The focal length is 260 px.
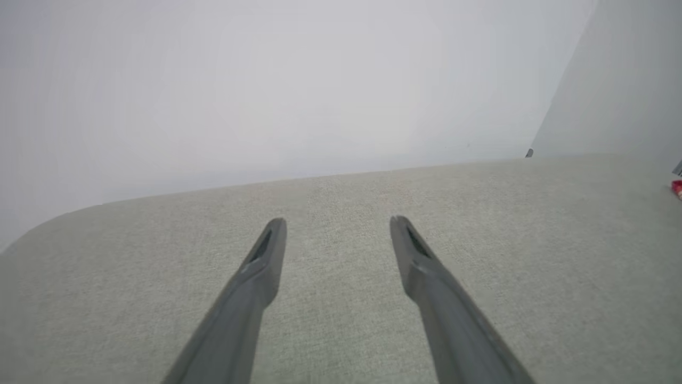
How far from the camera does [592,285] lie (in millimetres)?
226

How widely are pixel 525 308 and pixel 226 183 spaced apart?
1.732ft

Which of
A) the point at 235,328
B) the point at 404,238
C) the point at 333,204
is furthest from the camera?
the point at 333,204

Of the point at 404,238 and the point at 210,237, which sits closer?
the point at 404,238

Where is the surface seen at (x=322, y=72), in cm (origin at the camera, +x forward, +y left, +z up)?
(47.3, 2.8, 20.5)

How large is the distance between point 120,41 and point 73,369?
43.1 centimetres

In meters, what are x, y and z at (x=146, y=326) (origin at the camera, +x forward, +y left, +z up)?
(0.201, 0.153, -0.114)

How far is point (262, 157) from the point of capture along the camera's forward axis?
21.12 inches

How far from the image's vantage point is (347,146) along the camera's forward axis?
0.566 meters

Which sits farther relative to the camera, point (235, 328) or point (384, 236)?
point (384, 236)

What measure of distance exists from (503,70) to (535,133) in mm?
231

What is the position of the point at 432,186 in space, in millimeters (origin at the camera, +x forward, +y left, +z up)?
(359, -131, -3)

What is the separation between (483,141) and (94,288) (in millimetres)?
751

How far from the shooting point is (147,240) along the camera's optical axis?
0.931 ft

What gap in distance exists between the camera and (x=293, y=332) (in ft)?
0.643

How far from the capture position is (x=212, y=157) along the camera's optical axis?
1.685ft

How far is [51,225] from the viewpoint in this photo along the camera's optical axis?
0.321 m

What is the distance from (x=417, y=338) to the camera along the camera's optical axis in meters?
0.191

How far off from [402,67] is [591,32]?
466mm

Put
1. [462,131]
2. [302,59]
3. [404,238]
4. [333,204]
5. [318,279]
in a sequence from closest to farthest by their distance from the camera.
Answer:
[404,238] → [318,279] → [333,204] → [302,59] → [462,131]

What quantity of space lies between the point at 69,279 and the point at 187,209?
0.426 feet

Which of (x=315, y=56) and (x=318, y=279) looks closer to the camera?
(x=318, y=279)

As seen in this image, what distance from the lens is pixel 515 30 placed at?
0.507m
